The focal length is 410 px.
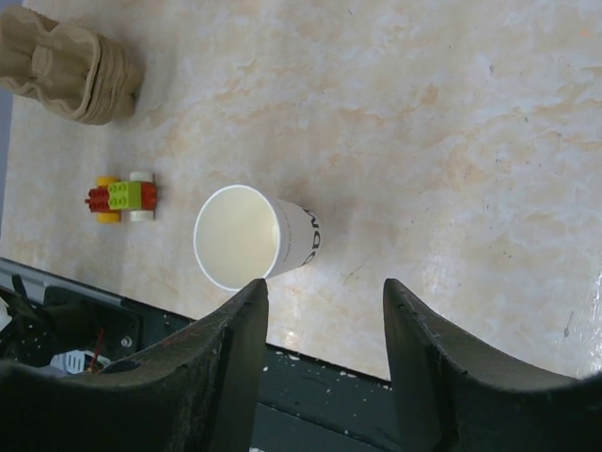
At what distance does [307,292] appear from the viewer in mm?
435

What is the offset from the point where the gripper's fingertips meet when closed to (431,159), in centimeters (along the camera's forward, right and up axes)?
(22.4, 11.3, 8.4)

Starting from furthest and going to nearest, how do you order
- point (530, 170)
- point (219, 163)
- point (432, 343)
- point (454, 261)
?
1. point (219, 163)
2. point (454, 261)
3. point (530, 170)
4. point (432, 343)

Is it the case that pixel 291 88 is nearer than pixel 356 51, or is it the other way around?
pixel 356 51

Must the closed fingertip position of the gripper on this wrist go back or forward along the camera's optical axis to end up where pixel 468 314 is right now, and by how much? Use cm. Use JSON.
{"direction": "forward", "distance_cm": 20.7}

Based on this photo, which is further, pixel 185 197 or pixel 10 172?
pixel 10 172

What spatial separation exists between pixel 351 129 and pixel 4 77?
47.1 centimetres

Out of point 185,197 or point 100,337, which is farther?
point 100,337

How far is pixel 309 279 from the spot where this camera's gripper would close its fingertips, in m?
0.287

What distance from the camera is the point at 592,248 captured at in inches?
12.18

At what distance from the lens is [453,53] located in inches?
14.33

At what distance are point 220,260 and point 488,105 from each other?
277 mm

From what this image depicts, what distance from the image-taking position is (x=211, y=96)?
500 millimetres

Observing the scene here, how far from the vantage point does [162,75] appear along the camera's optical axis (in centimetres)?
54.0

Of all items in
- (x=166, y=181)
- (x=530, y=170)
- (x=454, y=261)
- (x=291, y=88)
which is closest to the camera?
(x=530, y=170)

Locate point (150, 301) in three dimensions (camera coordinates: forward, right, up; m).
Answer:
(0.547, -0.195, -0.099)

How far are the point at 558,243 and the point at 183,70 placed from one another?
463 mm

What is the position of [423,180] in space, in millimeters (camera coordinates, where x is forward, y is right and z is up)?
(377, 116, 43)

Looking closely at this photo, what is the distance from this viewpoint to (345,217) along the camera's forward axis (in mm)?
415

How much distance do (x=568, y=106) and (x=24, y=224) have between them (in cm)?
75.8

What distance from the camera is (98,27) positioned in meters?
0.600

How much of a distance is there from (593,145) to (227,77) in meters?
0.386

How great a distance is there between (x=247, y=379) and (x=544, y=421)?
83 mm

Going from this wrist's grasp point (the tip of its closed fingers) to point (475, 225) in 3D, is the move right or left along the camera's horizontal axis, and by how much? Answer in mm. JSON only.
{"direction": "right", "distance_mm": 148}

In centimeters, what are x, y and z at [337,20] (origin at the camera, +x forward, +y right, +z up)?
(42.2, 3.8, 21.4)

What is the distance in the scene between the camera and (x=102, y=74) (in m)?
0.484

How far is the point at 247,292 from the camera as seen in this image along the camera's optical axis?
4.96 inches
